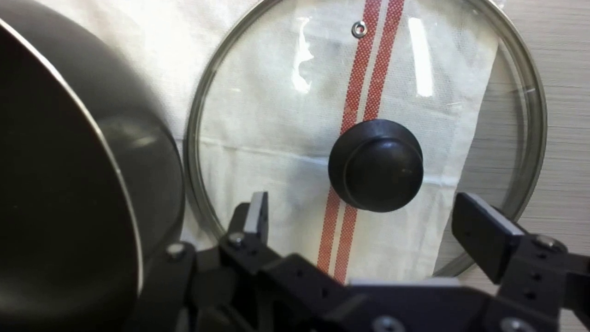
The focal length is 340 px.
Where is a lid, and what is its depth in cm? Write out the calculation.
Pixel: (374, 77)
Edge pixels: (188, 141), (544, 141)
Apparent span = 544 - 188 = 356 px
Actual span ≈ 25.0 cm
Depth = focal length * actual span / apparent span = 340 * 25.0 / 356 = 23.9 cm
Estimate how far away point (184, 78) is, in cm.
22.8
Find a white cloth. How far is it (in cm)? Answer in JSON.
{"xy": [277, 92], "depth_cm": 23.2}
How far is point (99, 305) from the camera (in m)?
0.256
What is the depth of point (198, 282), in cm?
10.6
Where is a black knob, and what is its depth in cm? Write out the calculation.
Pixel: (375, 169)
Edge pixels: (328, 165), (422, 165)
Apparent span = 422 - 328 = 94 px
Actual span ≈ 5.4 cm
Depth = focal length * actual span / apparent span = 340 * 5.4 / 94 = 19.5 cm
